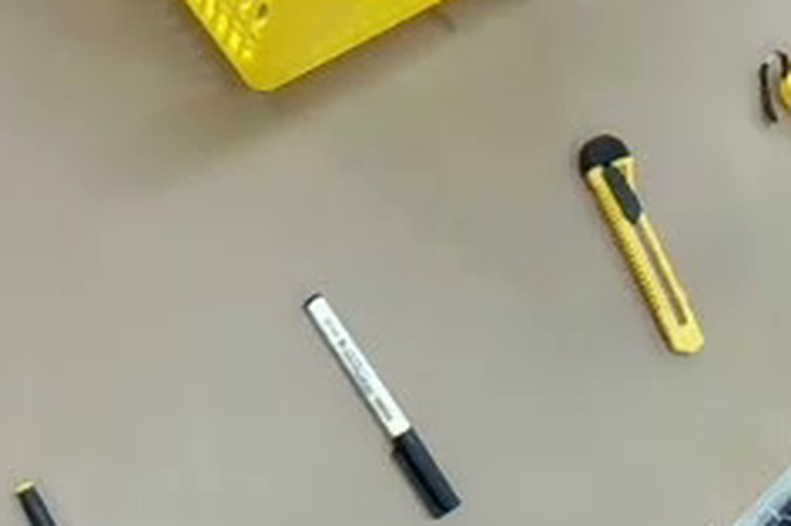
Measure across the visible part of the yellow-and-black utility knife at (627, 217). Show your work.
Physical size ≈ 14.3 cm
Opposite edges: (595, 137), (681, 352)
Size in pixels = √((681 − 595)² + (352 − 137)²) = 232 px
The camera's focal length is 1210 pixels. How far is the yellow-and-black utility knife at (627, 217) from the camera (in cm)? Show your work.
Depth = focal length × physical size / size in pixels = 1210 × 14.3 / 232 = 74.6 cm
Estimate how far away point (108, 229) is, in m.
0.637
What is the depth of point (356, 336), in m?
0.659
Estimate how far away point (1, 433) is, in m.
0.589
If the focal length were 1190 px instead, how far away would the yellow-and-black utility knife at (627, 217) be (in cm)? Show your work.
Depth = focal length × physical size / size in pixels = 1190 × 14.3 / 232 = 73.3 cm
